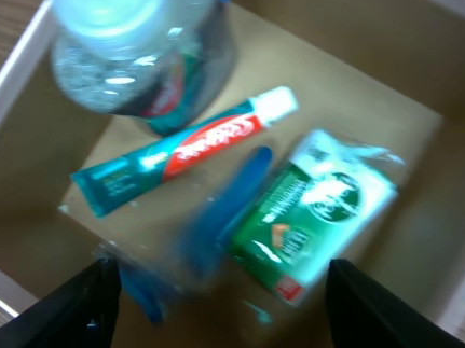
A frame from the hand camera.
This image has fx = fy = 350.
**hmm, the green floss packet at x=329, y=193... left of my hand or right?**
right

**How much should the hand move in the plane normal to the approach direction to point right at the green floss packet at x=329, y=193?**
5.9 cm right; 2.5 cm down

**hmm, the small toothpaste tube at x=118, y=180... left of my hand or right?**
left

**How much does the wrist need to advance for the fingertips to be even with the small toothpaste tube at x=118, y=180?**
about 11.6 cm

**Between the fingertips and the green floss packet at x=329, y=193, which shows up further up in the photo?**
the green floss packet at x=329, y=193

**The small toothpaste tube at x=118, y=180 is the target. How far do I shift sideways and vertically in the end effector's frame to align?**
6.1 cm left; 3.3 cm down

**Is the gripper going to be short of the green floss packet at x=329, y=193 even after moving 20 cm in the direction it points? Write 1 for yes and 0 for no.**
0

